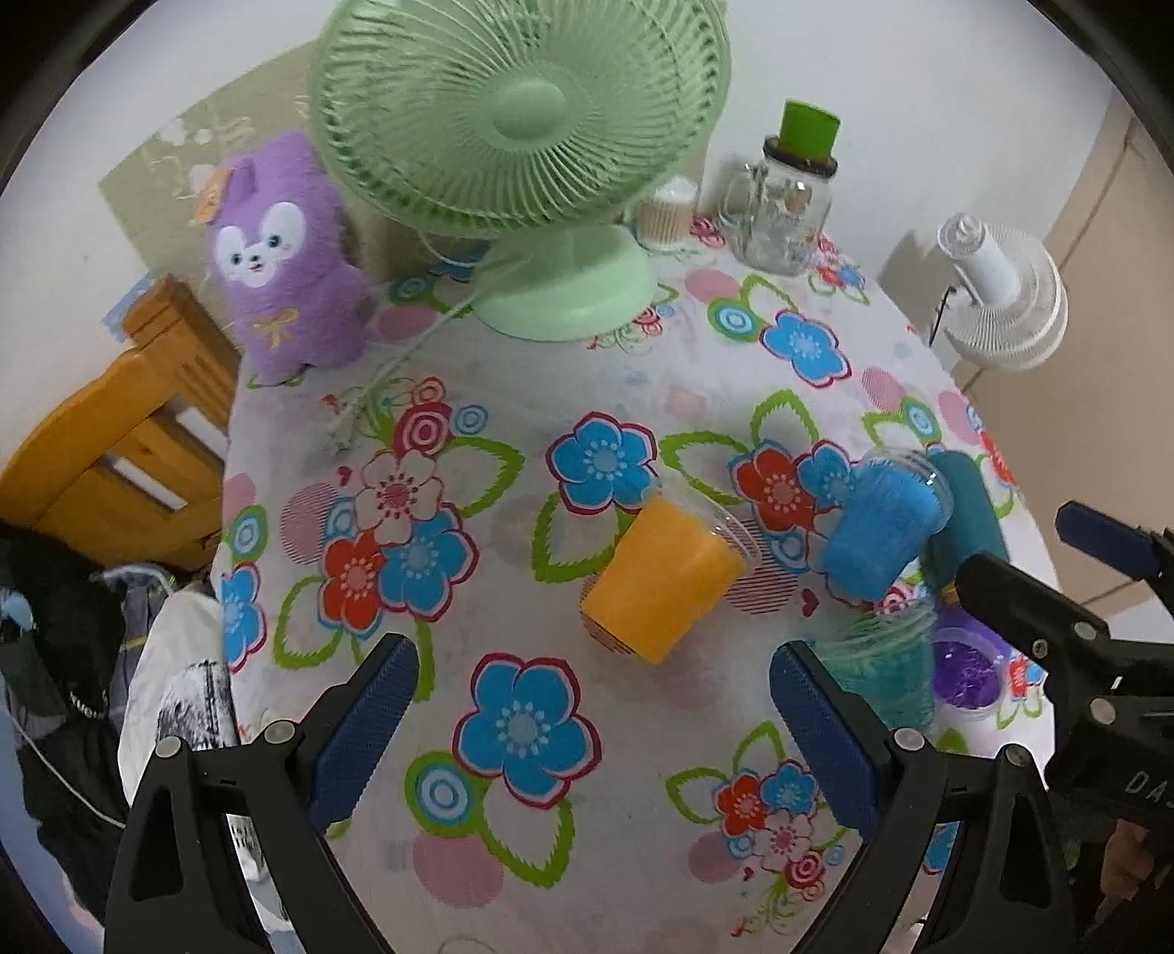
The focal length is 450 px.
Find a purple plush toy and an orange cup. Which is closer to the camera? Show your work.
Purple plush toy: pixel (283, 257), depth: about 25.1 cm
Orange cup: pixel (665, 580), depth: about 21.9 cm
Compare the depths: 21.9 < 25.1
Answer: orange cup
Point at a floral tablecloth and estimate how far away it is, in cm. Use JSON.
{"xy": [514, 470], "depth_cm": 30.8}
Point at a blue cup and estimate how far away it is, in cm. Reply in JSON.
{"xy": [877, 533], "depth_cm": 23.0}
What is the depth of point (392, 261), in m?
0.385
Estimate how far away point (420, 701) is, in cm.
24.7
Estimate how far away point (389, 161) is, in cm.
16.1
